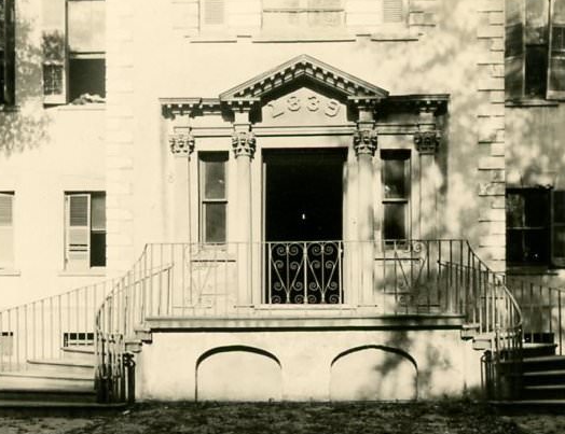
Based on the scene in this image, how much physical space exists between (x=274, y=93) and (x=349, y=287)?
3.56 m

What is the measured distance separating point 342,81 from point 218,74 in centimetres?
224

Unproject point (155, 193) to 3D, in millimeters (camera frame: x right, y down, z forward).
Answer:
(-2219, -414, 13805)

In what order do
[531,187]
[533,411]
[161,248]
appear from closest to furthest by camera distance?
[533,411]
[161,248]
[531,187]

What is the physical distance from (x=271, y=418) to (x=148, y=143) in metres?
5.52

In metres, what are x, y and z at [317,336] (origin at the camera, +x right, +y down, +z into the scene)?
(0.54, 1.84, 12.08)

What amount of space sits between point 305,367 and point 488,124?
5.40 metres

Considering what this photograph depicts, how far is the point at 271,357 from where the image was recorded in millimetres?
12158

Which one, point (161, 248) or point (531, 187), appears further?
point (531, 187)

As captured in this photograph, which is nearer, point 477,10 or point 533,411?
point 533,411

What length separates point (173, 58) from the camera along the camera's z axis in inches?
549

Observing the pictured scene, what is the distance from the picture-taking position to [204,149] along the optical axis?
45.1 feet

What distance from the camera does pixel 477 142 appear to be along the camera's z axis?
13.8m

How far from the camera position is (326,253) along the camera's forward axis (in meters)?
14.0

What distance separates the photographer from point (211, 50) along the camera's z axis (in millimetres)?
13917

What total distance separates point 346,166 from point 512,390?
4681 mm

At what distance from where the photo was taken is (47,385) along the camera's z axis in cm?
1212

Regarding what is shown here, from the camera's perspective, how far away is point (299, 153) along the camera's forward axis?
45.5ft

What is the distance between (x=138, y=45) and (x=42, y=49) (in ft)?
9.63

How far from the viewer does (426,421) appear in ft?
34.9

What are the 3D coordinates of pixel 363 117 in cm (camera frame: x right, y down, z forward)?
(138, -168, 1343)

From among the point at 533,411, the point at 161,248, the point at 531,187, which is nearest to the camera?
the point at 533,411

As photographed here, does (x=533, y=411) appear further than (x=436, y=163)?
No
